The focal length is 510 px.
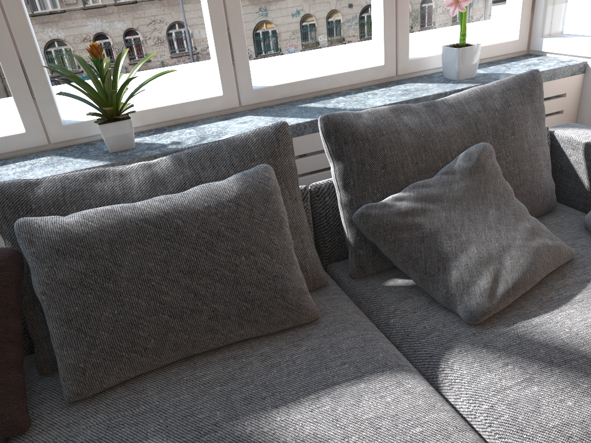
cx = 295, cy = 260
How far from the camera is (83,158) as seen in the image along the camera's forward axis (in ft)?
5.33

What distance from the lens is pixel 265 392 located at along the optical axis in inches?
45.5

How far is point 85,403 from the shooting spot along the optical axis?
47.0 inches

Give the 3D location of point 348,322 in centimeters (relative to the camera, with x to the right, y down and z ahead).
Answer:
(14, 17, 137)

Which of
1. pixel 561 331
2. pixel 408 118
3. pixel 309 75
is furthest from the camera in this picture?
pixel 309 75

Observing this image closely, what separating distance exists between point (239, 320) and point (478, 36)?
46.2 meters

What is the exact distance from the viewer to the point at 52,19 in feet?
157

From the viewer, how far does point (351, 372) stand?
119 cm

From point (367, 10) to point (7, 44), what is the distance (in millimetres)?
49885

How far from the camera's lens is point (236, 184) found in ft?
4.30

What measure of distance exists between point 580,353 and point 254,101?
1398mm

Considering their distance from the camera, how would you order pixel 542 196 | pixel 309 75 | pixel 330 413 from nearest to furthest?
pixel 330 413, pixel 542 196, pixel 309 75

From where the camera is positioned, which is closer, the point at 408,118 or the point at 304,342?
the point at 304,342

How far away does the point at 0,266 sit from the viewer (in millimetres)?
1172

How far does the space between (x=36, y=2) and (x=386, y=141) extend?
186ft

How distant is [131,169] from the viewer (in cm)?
137

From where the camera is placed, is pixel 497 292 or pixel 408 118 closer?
pixel 497 292

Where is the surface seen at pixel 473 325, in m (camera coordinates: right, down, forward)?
(0.45, 0.17, 1.29)

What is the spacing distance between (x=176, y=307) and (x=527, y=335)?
85 centimetres

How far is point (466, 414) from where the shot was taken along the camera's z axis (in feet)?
3.66

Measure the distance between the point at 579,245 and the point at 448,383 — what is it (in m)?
0.73

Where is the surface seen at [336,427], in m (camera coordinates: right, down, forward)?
(0.09, 0.35, 1.05)
